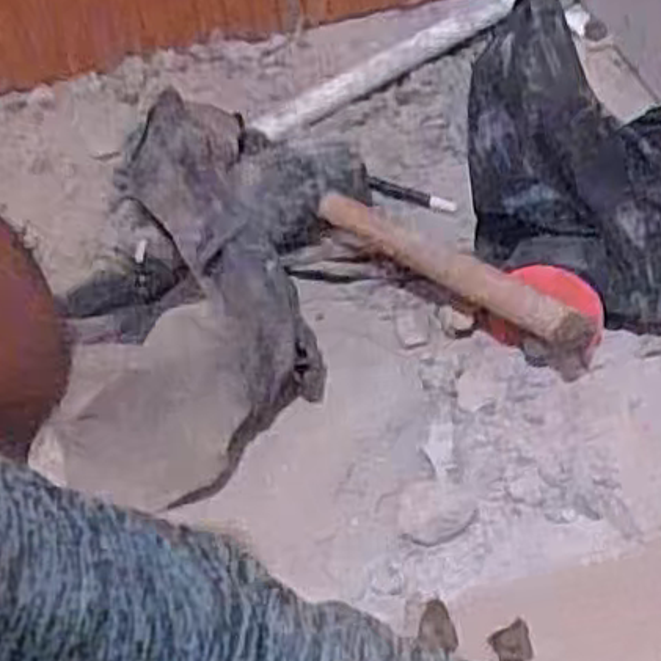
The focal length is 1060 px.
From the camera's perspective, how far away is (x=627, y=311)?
0.74 metres

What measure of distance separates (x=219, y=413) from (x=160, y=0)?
636 millimetres

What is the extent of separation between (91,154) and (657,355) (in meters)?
0.49

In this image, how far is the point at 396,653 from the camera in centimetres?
31.9

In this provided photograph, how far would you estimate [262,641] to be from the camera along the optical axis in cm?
30.6

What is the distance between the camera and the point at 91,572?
0.871ft

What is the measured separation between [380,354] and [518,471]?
0.14m

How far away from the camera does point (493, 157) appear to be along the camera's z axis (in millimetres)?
712

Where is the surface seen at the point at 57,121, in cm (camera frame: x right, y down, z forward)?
(-23.9, -18.3, 94.6)

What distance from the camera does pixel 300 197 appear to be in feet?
2.56

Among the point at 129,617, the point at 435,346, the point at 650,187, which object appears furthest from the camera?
the point at 435,346

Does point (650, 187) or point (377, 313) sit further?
point (377, 313)

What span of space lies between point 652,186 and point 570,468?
19.3 centimetres

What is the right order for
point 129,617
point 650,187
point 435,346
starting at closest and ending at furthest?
point 129,617 → point 650,187 → point 435,346

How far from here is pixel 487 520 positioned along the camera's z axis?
0.67m

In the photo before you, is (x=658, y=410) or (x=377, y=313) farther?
(x=377, y=313)

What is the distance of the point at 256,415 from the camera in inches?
28.87

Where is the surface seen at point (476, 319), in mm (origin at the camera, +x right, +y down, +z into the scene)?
(105, -8, 748)

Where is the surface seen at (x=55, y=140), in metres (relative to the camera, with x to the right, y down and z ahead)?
(-0.236, -0.164, 0.933)

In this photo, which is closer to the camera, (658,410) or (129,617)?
(129,617)

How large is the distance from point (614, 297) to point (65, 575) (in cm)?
52.8

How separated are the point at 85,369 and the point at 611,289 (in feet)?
1.19

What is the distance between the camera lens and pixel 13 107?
3.173ft
